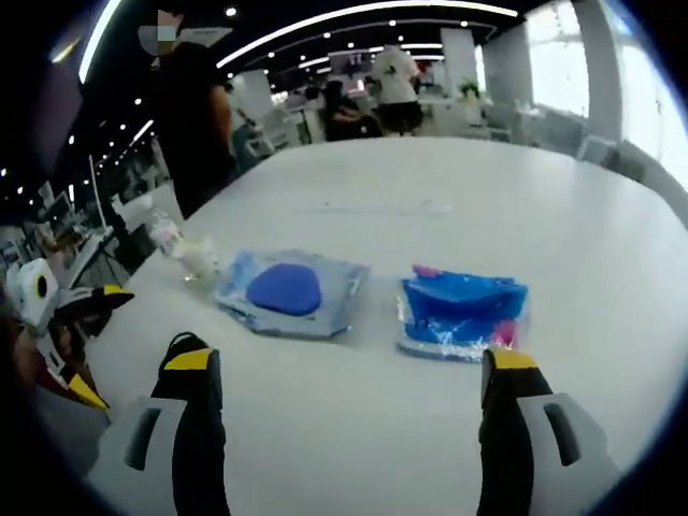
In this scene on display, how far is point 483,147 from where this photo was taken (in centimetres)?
64.3

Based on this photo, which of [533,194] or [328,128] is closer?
[533,194]

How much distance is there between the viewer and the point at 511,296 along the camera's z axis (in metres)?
0.17

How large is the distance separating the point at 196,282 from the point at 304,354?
0.27m

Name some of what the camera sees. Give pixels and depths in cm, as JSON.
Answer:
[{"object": "oval pack", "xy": [287, 290], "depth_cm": 27.8}, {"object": "cup", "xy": [198, 258], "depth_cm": 28.5}]

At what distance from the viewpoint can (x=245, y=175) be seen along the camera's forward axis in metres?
0.82

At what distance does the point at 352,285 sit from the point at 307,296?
0.183ft

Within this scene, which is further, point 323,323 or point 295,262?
point 295,262

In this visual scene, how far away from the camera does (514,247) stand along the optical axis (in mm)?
272

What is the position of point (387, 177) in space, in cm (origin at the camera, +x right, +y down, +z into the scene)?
(9.3, -18.2, 51.7)

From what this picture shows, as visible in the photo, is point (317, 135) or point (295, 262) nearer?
point (295, 262)

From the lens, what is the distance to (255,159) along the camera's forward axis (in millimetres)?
2848

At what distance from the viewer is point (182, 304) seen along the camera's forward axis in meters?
0.31

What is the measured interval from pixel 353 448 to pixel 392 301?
0.16 metres

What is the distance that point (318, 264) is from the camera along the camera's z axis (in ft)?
0.99

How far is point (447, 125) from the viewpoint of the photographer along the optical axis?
235.0 centimetres

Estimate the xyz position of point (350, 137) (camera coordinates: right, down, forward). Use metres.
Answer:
(0.028, -1.225, 2.164)

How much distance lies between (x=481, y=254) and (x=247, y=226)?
44.6 cm
